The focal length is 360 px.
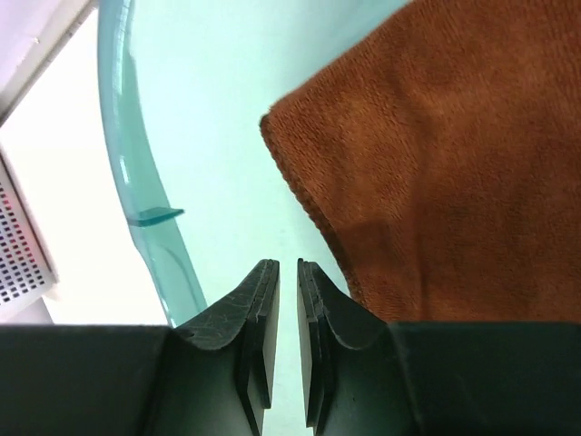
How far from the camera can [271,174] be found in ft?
0.652

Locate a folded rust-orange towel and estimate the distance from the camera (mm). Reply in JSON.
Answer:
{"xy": [454, 154], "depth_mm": 125}

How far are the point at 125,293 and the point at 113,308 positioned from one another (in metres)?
0.066

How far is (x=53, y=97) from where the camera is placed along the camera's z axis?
377 mm

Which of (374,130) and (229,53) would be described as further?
(229,53)

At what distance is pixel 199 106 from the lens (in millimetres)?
222

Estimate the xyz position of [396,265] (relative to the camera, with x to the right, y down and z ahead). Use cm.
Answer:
(4.6, 2.1, 15.3)

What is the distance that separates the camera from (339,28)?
14.5 cm

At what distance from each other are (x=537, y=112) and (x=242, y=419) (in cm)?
11.6

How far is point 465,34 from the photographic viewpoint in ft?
0.355

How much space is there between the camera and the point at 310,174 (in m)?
0.146

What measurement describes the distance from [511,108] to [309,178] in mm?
73

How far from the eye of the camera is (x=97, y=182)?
368 mm

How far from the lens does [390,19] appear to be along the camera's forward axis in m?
0.117

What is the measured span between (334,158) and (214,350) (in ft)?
0.367

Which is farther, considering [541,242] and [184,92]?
[184,92]

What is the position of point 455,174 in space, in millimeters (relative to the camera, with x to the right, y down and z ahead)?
(60, -15, 128)

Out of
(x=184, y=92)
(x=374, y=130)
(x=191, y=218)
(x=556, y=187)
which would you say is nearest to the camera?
(x=556, y=187)
